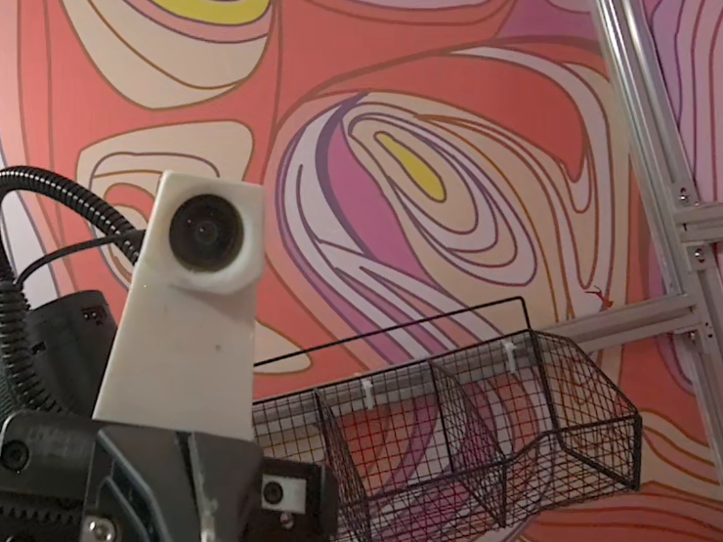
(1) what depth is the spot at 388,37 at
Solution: 76.8 centimeters.
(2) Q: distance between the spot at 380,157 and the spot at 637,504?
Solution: 44.5 centimeters.
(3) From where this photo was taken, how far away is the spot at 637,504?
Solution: 81.4 centimeters.
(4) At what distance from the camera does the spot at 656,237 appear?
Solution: 82.4 centimeters.
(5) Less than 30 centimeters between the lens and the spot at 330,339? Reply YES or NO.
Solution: NO.
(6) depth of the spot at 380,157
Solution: 75.7 centimeters.
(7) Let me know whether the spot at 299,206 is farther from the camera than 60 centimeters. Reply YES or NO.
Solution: YES.
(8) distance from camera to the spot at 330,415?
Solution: 70.2 centimeters.
